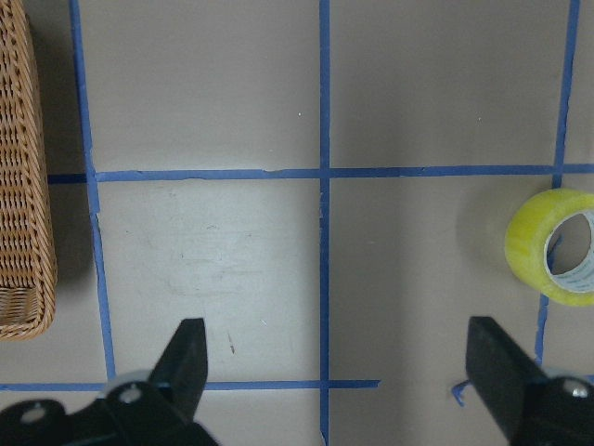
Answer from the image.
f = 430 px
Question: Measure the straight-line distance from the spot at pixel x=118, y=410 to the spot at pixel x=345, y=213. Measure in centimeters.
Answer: The estimated distance from the spot at pixel x=345, y=213 to the spot at pixel x=118, y=410 is 37.3 centimeters.

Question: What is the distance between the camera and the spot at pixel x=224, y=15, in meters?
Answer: Looking through the camera, the spot at pixel x=224, y=15 is about 0.416 meters away.

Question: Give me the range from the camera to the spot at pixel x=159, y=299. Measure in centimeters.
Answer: In camera coordinates, the spot at pixel x=159, y=299 has a depth of 47.0 centimeters.

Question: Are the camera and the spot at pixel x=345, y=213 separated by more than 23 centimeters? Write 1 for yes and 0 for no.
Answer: 1

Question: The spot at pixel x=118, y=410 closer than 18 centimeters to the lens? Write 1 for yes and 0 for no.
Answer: 1

